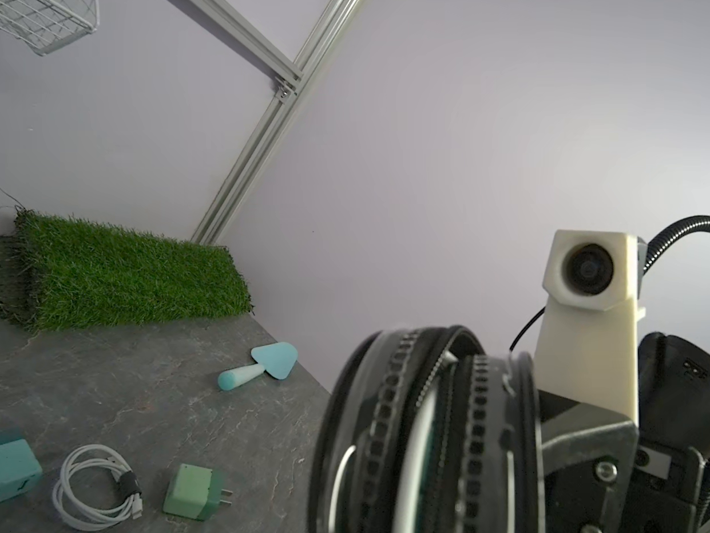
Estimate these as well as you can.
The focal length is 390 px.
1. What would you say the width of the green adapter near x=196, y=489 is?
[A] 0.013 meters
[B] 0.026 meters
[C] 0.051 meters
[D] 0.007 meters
C
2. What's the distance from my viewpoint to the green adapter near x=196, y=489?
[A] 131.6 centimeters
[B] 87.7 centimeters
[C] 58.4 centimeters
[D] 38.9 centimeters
D
